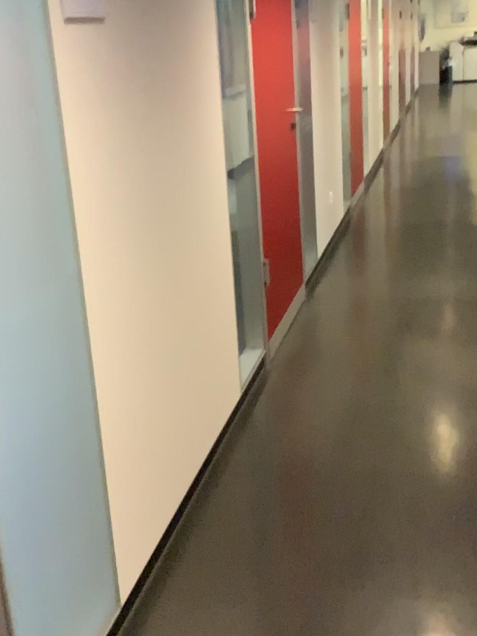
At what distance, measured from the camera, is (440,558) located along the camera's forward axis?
2331 mm

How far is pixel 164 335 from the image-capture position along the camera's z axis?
2.40 meters

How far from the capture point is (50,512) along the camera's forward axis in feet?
5.66

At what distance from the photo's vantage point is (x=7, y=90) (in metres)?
1.52

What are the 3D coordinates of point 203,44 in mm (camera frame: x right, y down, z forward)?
(-116, -912, 2683)

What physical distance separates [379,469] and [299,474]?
27 centimetres

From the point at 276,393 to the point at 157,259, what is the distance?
50.2 inches

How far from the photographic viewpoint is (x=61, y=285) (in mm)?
1741

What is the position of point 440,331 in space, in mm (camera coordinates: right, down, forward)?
(976, 65, 4002)

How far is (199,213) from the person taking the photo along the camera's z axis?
107 inches

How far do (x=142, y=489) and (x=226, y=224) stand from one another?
1201mm

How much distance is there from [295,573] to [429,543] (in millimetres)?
404

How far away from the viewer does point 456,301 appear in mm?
4416

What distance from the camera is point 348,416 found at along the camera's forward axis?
3.19m

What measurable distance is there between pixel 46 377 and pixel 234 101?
6.59ft

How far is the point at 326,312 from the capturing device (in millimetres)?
4383

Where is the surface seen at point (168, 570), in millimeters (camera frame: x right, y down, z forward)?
(-196, 703, 2346)

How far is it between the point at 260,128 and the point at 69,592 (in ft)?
8.05
